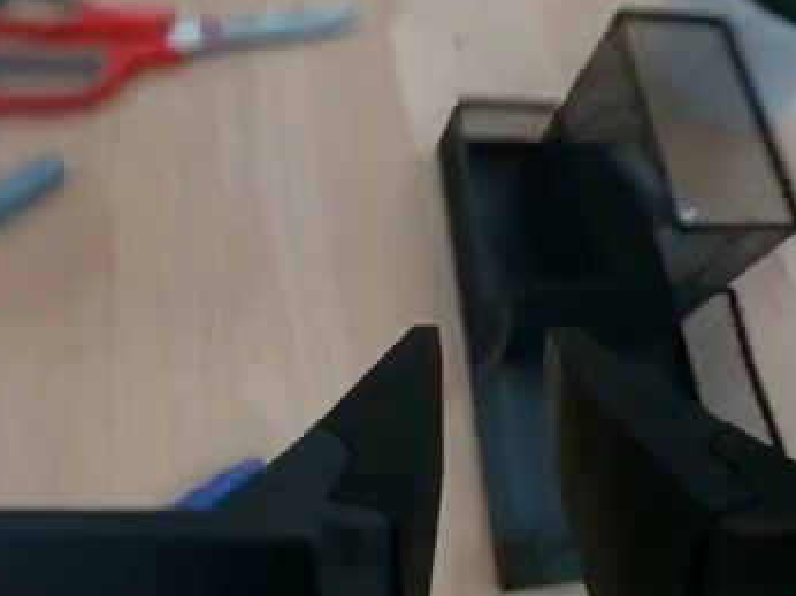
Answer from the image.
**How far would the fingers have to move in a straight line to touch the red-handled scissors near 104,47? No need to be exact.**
30 cm

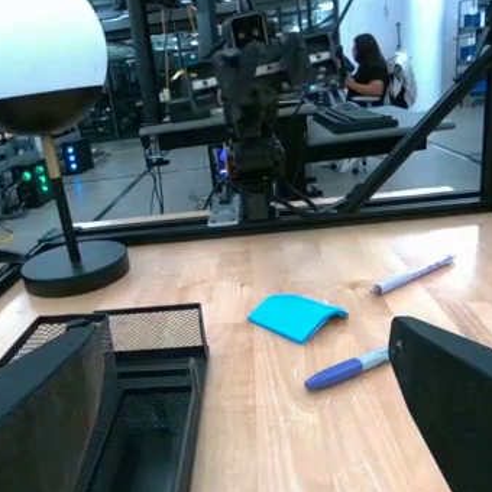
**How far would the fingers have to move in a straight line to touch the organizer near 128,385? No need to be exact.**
32 cm

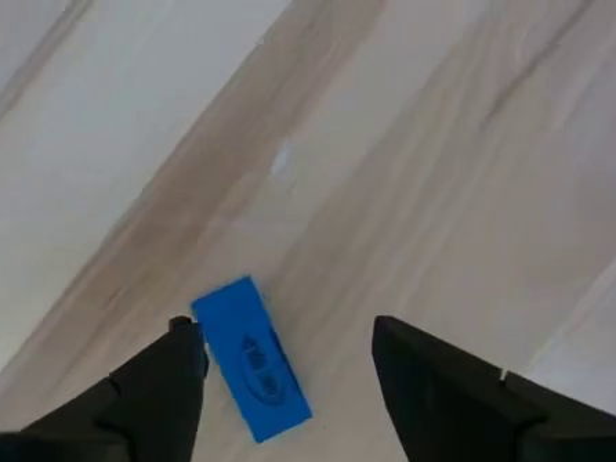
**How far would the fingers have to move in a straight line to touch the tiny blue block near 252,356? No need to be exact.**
3 cm

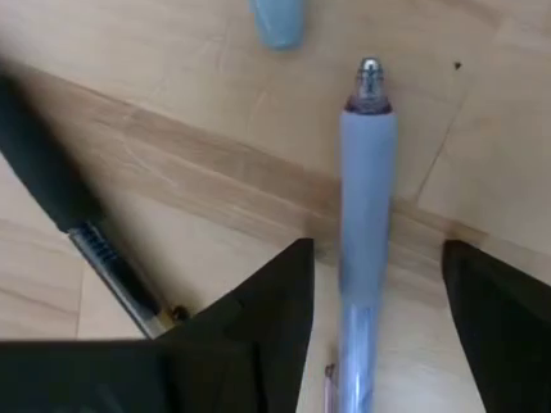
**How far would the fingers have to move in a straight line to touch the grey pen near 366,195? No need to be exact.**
3 cm

